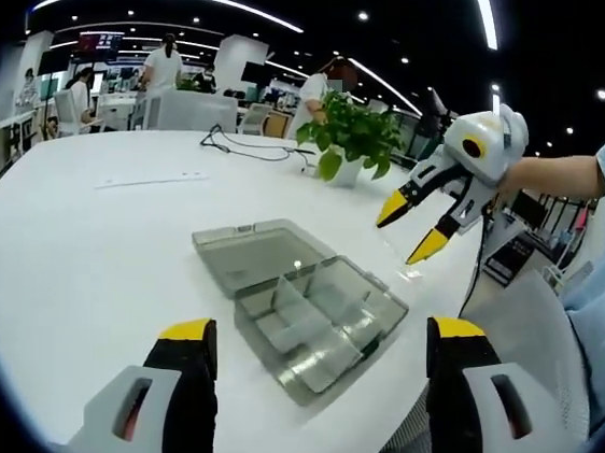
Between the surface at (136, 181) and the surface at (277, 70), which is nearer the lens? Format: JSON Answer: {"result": "surface at (136, 181)"}
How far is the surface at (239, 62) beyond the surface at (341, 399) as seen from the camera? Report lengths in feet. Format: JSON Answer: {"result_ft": 13.1}
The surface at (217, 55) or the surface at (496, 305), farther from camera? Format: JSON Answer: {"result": "surface at (217, 55)"}
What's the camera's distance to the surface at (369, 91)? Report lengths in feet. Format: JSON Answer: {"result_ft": 14.7}
